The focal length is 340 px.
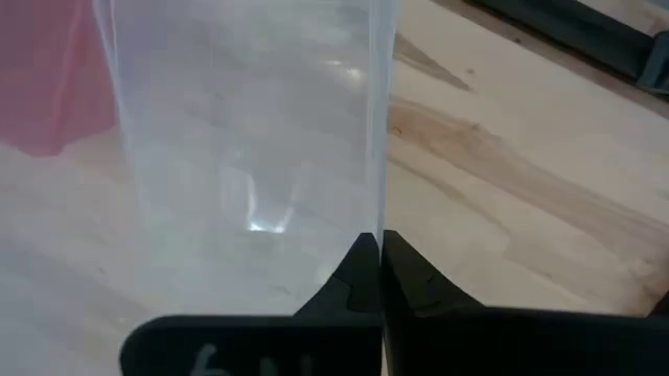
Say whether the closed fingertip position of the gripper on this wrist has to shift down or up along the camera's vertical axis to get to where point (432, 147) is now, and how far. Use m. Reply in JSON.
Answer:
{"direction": "up", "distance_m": 0.049}

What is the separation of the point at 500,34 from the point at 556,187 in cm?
11.2

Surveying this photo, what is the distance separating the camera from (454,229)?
0.253m

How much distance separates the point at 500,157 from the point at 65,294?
0.385 metres

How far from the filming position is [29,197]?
0.950 ft

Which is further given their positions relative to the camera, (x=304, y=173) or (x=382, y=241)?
(x=304, y=173)

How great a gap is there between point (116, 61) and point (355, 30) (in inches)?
7.18

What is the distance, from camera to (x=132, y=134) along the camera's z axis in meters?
0.267

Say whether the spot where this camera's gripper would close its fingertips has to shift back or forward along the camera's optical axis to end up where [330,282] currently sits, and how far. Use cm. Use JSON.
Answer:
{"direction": "back", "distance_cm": 3.7}

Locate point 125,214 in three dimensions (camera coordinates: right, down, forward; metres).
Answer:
(-0.178, 0.020, 0.282)

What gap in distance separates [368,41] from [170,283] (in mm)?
252

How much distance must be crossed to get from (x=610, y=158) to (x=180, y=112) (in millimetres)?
311

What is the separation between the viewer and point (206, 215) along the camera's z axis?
27.4 cm

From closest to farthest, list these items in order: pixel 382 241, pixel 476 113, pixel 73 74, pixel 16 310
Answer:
1. pixel 382 241
2. pixel 476 113
3. pixel 73 74
4. pixel 16 310

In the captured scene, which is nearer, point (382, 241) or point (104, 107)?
point (382, 241)

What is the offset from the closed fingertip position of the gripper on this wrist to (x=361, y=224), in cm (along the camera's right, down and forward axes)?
(0.7, 0.7, 15.1)

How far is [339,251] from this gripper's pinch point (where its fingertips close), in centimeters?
16.1

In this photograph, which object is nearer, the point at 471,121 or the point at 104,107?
the point at 471,121

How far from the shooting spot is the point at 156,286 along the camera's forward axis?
0.958 feet

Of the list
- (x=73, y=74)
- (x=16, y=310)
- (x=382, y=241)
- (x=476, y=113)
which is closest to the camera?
(x=382, y=241)

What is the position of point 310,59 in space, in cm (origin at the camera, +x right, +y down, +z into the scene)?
(-1.9, -9.3, 24.0)

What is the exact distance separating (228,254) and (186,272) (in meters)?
0.042

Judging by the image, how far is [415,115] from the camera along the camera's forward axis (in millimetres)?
240

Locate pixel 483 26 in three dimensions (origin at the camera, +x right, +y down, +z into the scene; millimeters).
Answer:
(96, -109, 223)

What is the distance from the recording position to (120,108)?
0.865 feet

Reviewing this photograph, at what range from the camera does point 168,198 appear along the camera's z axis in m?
0.274

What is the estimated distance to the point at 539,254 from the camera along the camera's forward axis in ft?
0.820
